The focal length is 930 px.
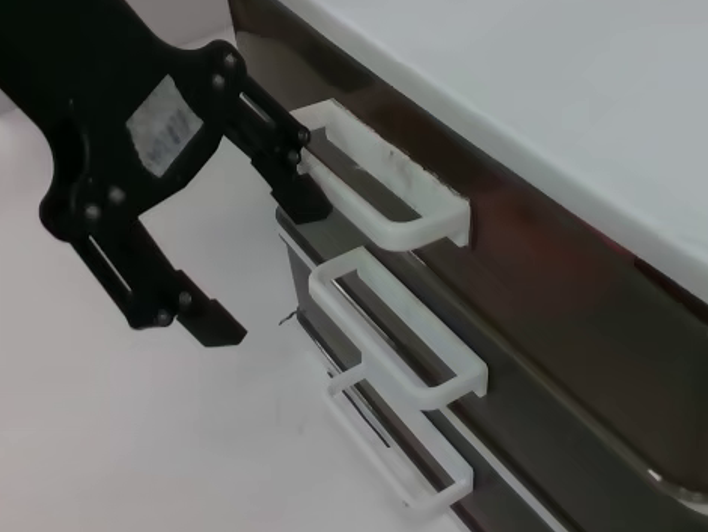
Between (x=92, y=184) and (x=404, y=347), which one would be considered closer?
(x=92, y=184)

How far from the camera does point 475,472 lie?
1.550 feet

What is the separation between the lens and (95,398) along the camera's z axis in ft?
2.014

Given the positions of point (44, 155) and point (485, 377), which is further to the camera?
point (44, 155)

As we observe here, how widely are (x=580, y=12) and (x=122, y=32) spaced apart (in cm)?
17.3

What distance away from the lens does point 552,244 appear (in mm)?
320

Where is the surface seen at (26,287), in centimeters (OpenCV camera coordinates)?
(-24.2, 1.5, 69.5)

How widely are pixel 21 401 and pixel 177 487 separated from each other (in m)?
0.133

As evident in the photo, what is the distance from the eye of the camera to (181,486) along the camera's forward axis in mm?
560

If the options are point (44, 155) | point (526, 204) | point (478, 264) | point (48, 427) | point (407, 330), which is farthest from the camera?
point (44, 155)

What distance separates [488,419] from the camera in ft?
1.407

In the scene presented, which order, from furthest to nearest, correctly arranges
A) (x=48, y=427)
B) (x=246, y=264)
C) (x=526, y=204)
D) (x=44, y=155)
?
(x=44, y=155), (x=246, y=264), (x=48, y=427), (x=526, y=204)

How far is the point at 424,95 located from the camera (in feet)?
1.122

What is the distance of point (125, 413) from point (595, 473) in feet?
1.095

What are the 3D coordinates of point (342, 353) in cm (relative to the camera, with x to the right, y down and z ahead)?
(-0.7, 5.4, 58.5)

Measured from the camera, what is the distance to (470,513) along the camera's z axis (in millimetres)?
505

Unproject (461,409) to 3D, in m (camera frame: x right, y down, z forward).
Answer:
(0.051, 0.068, 0.448)

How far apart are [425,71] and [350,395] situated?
284 mm

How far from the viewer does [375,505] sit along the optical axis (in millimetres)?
538

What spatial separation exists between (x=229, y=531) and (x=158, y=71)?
294 mm

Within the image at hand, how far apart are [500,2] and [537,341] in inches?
5.34

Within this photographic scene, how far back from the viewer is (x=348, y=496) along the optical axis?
21.41 inches

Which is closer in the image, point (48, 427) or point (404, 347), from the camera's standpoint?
point (404, 347)
